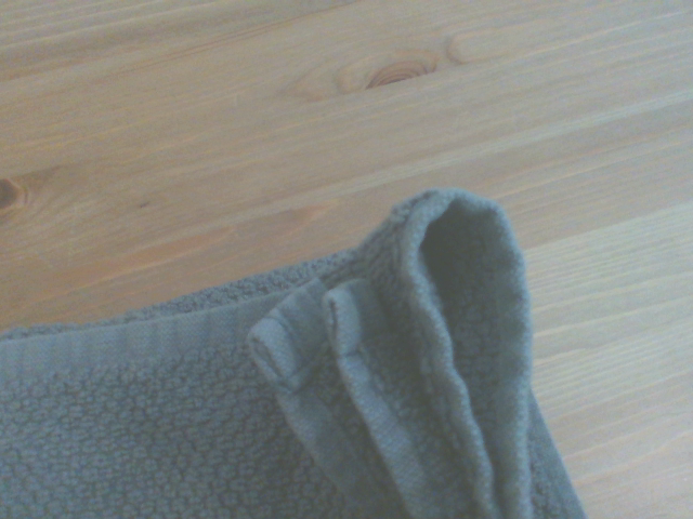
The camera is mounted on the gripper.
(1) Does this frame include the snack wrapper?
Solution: No
(2) Where in the image do you see the towel, and how far from the camera (in cm)?
Solution: x=357, y=434, 22.0 centimeters
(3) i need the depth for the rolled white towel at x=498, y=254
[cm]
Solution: Not in frame
